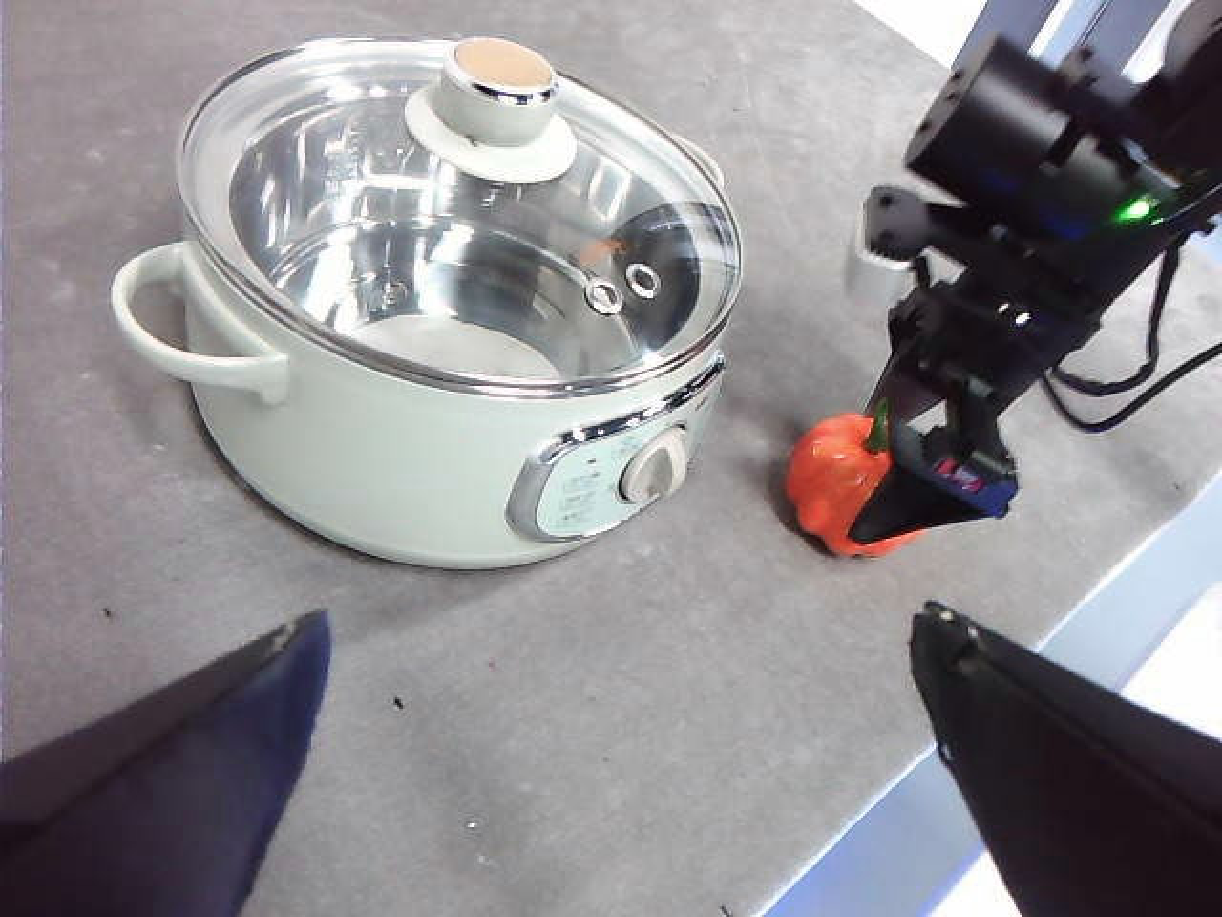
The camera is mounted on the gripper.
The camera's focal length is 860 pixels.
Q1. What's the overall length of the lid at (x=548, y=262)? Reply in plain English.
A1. The longest visible dimension of the lid at (x=548, y=262) is 24.4 cm.

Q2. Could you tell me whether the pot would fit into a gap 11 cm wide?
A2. no

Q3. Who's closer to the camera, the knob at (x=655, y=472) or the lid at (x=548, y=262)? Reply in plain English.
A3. Between the lid at (x=548, y=262) and the knob at (x=655, y=472), the nearer to the camera turns out to be the knob.

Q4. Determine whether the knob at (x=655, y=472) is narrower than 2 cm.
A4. no

